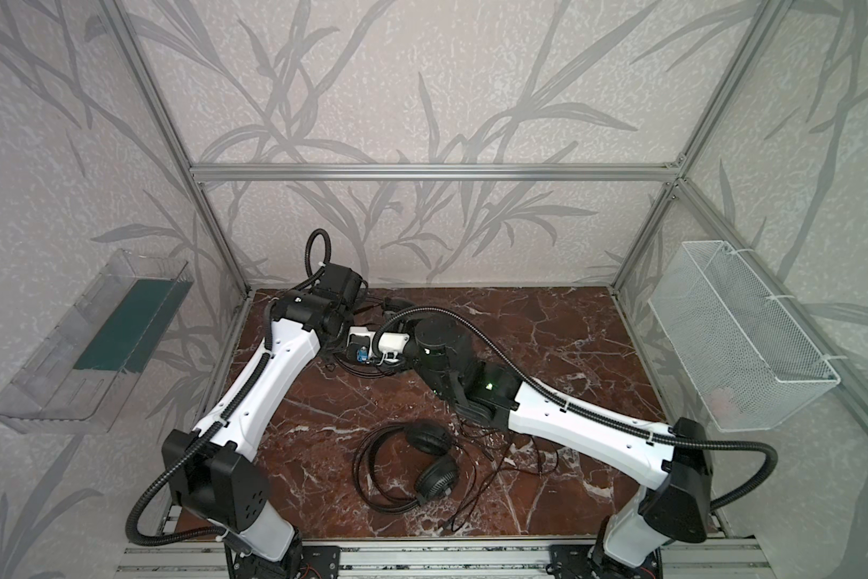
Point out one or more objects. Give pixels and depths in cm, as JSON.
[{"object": "aluminium frame crossbar", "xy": [202, 174], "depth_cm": 95.6}, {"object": "green mat in bin", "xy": [145, 312], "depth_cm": 67.8}]
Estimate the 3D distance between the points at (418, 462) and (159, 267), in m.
0.730
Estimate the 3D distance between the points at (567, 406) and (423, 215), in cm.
75.0
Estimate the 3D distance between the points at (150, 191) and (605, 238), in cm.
117.5
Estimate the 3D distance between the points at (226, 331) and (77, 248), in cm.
54.2
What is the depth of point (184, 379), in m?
0.974
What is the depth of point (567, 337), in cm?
110.8
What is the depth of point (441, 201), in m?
1.056
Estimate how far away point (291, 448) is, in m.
0.906
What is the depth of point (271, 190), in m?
1.020
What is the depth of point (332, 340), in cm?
62.2
